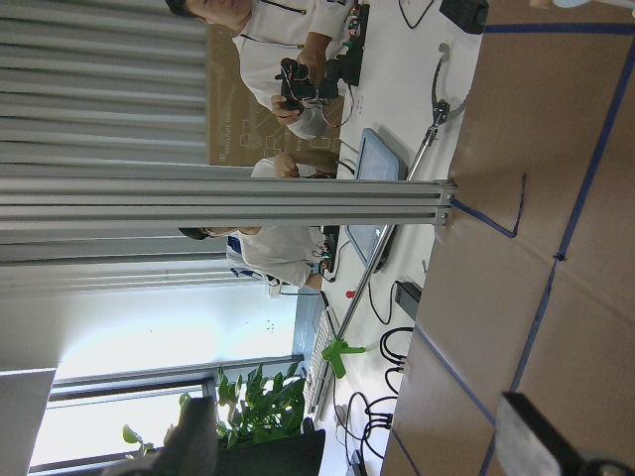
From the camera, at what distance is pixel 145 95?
314.6 cm

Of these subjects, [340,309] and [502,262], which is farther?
[340,309]

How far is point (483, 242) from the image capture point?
0.63 metres

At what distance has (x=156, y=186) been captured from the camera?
0.56 meters

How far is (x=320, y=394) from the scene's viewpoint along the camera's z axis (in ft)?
4.88

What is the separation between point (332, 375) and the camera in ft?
4.71

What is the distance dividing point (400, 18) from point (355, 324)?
757mm

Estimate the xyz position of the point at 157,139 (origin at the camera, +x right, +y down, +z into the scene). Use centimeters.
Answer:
(-114.9, -70.0, 326.9)

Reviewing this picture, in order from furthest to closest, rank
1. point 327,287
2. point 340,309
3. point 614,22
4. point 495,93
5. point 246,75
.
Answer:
point 246,75 > point 327,287 > point 340,309 > point 495,93 > point 614,22

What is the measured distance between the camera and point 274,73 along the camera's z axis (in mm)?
1541

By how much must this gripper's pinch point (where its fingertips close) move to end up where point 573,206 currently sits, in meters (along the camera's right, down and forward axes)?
(0.259, -0.091, 0.330)

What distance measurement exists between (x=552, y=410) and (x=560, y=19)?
0.43 meters

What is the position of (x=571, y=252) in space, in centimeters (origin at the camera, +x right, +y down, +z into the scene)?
(27.0, 1.5, 49.6)

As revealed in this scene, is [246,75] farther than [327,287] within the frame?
Yes

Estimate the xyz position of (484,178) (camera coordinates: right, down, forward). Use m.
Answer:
(0.223, -0.080, 0.624)

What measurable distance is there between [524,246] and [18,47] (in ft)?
11.01

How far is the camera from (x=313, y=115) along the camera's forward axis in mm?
1630

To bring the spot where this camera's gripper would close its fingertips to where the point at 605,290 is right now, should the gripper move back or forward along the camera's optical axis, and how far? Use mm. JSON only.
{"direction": "forward", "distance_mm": 297}

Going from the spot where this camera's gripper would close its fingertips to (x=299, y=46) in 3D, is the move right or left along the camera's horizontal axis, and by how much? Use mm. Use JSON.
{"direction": "left", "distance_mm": 77}

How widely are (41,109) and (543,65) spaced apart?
329.4 centimetres

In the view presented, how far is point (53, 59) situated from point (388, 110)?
2775mm

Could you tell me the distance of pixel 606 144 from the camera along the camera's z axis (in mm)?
452

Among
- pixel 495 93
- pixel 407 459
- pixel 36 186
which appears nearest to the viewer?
pixel 36 186

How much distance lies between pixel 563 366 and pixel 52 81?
132.82 inches

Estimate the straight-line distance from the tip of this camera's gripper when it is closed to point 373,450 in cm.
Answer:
102.5

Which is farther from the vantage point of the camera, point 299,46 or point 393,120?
point 299,46

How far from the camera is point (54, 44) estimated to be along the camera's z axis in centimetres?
289.0
